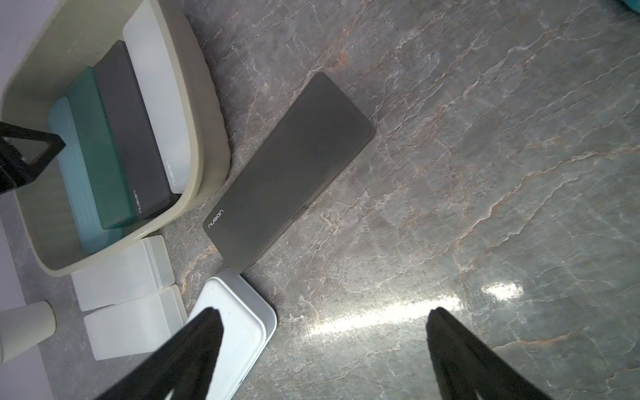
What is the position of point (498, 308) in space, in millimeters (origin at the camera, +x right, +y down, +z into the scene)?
(139, 84, 176)

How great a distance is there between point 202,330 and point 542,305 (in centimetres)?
22.7

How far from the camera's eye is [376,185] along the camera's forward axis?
0.662ft

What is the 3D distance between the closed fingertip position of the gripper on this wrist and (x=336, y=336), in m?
0.15

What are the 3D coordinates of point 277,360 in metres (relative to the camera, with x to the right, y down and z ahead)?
(-0.049, 0.175, 0.253)

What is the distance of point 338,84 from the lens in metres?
0.21

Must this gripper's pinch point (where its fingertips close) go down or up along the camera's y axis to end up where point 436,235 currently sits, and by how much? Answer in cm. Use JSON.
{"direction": "up", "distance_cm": 1.9}

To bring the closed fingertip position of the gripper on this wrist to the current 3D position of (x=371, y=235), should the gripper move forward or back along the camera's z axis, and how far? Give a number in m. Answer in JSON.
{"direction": "forward", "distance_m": 0.111}

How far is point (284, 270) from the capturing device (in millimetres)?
241

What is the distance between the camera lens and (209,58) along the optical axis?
0.26 meters

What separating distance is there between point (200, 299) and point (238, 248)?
0.248ft

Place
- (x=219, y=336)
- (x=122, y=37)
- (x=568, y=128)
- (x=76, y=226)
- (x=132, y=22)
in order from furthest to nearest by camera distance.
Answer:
(x=76, y=226) → (x=122, y=37) → (x=132, y=22) → (x=568, y=128) → (x=219, y=336)

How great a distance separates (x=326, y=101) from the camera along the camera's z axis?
0.612 feet

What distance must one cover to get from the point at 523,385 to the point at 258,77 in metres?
0.27

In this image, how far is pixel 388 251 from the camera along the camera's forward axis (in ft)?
0.66

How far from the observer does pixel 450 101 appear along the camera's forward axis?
0.583ft

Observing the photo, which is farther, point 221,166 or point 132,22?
point 132,22

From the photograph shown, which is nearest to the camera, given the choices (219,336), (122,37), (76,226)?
(219,336)

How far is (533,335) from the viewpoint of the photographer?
170mm

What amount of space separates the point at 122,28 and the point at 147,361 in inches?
14.10

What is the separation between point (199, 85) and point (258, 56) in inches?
2.62

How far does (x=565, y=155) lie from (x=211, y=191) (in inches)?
11.64

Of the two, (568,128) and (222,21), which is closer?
(568,128)

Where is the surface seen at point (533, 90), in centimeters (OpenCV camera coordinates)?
(15.2, -6.9, 16.0)

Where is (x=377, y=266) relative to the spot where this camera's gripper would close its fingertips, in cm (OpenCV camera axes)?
(5.1, 1.0, 11.1)

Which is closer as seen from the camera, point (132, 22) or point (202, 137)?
point (202, 137)

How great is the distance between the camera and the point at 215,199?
268 millimetres
